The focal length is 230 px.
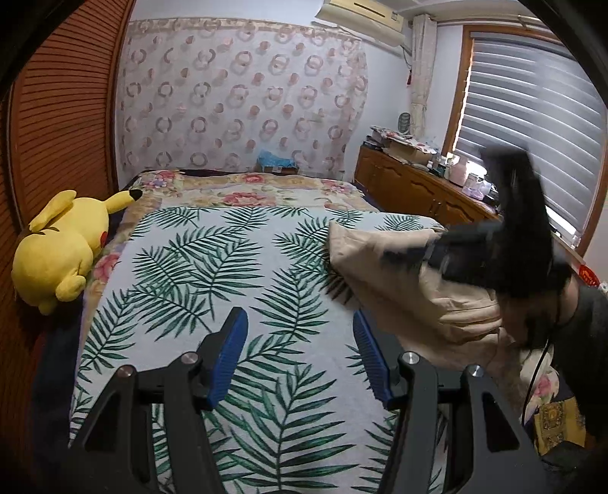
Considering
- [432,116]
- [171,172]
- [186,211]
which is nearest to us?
[186,211]

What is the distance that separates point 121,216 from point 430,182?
183.7 cm

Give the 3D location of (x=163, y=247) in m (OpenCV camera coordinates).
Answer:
(-0.193, -0.007, 0.284)

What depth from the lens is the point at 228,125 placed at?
5.648 feet

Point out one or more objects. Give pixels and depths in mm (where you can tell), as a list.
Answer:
- brown slatted wooden wall (56, 125)
- floral quilt (246, 189): 1213 mm
- bedspread (213, 274): 262 mm

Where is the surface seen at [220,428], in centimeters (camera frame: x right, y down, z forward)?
(-5.9, 12.7, 12.5)

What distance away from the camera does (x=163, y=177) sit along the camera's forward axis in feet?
3.655

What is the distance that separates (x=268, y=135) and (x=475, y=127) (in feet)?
6.042

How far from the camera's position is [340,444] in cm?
12.9

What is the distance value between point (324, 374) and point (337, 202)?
1199 millimetres

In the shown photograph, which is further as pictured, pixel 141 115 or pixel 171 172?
pixel 141 115

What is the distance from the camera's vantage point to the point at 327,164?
7.148 feet

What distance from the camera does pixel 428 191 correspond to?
1.477m

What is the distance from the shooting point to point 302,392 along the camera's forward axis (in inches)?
6.50

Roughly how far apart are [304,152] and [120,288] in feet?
6.917

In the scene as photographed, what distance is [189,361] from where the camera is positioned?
0.070 metres

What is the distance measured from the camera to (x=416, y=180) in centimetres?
158.8

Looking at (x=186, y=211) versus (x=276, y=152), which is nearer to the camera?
(x=186, y=211)
